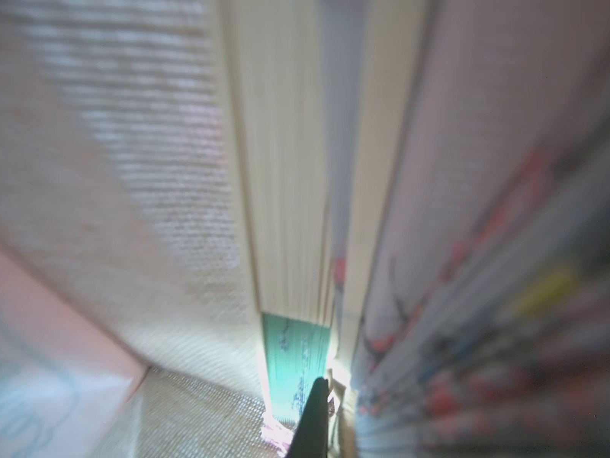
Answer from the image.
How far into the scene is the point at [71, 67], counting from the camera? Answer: It's roughly 4.8 centimeters from the lens.
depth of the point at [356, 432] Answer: It's about 15.2 centimeters away.
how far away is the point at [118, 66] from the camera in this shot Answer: About 4.7 centimeters.
